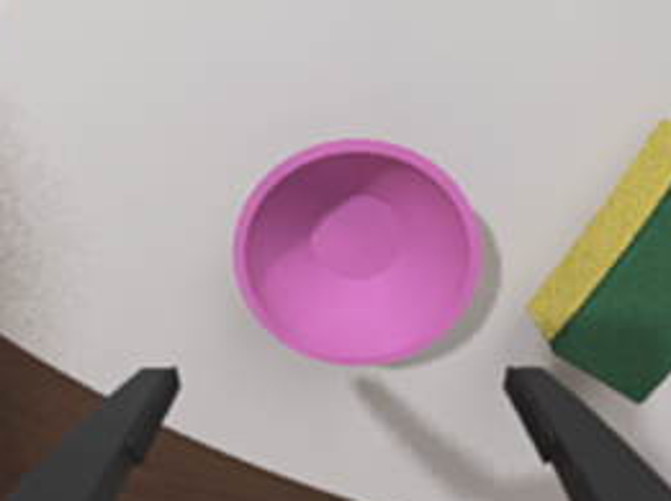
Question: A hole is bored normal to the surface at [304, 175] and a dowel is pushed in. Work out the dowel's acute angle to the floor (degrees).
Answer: 38

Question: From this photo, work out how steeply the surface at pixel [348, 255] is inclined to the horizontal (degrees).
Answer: 0

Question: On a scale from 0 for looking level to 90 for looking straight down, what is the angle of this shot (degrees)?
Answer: 67

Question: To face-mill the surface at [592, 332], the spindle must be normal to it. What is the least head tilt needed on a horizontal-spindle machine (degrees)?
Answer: 89

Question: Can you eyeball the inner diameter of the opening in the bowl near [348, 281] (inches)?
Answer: 3.0

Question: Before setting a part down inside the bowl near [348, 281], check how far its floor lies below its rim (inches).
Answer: 0.9

